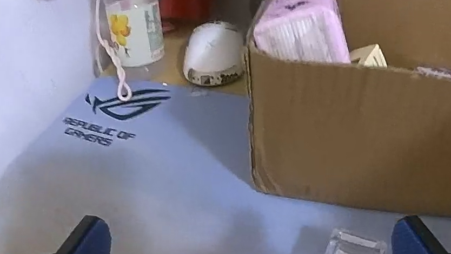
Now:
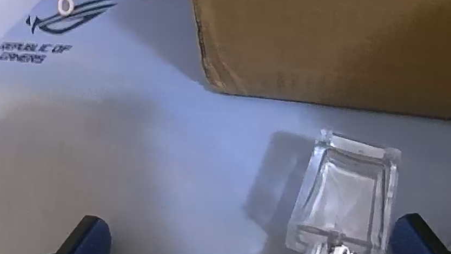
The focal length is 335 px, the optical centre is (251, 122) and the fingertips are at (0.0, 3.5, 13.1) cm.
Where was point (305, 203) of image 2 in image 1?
out of view
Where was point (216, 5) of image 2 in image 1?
[266, 139]
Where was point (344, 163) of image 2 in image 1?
[349, 250]
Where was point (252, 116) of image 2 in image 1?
[286, 211]
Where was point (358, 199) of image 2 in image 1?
out of view
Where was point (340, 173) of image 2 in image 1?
out of view
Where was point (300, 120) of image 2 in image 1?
[322, 217]
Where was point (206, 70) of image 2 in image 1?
[254, 177]
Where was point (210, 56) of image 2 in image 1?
[258, 169]
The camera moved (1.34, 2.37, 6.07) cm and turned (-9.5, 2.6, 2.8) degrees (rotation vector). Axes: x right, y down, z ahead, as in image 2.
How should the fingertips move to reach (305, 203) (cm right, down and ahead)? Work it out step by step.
In image 1: out of view, so can't triangulate
Depth ≈ 11.1 cm
Right of the camera = (x - centre x) · depth / focal length = (305 - 251) · 11.1 / 335 = 1.8 cm
Down from the camera = (y - centre y) · depth / focal length = (203 - 122) · 11.1 / 335 = 2.7 cm
From the fingertips = (right, down, depth) - fingertips = (1.8, 2.7, 11.1) - (0.0, 3.5, 13.1) = (1.8, -0.8, -2.0) cm
Would the fingertips close on that exact spot? maybe
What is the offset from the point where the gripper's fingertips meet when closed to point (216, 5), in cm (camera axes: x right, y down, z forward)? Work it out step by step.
In image 1: (266, 139)
Lens distortion: small
Corrected for the turn = (266, 139) rotated by (9.5, -2.6, -2.8) degrees = (250, 83)
Shift in y = 83 - 5 = 78 px
Pixels from centre = 83 - 122 = -39 px
Depth = (focal length · move down - pixels from centre · move ahead) / shift = (335 · 2.37 - (-39) · 6.07) / 78 = (793.95 - (-236.73)) / 78 = 1030.68 / 78 = 13.2 cm
Right of the camera ≈ -1.5 cm
Down from the camera ≈ -4.9 cm
From the fingertips = (right, down, depth) - fingertips = (-1.5, -4.9, 13.2) - (0.0, 3.5, 13.1) = (-1.5, -8.4, 0.1) cm
Would the fingertips close on that exact spot? no
